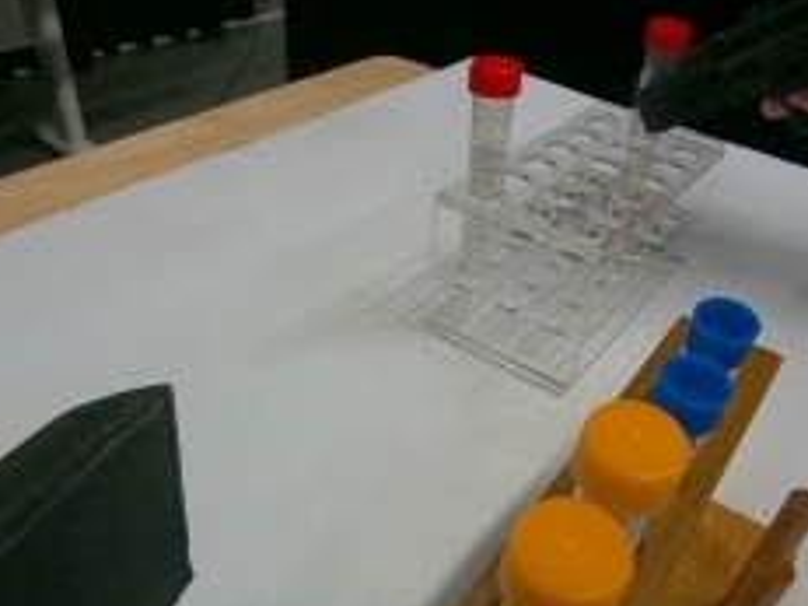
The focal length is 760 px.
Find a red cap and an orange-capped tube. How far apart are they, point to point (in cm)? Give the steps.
Red cap: pixel (498, 68), depth: about 29.4 cm
Orange-capped tube: pixel (631, 457), depth: about 14.1 cm
Gap in the image plane: about 13.9 cm
Depth gap = 29.4 - 14.1 = 15.3 cm
Total distance = sqrt(gap in the image plane^2 + depth gap^2) = sqrt(13.9^2 + 15.3^2) = 20.7 cm
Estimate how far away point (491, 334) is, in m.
0.370
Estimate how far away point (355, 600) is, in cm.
25.7
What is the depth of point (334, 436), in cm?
31.4
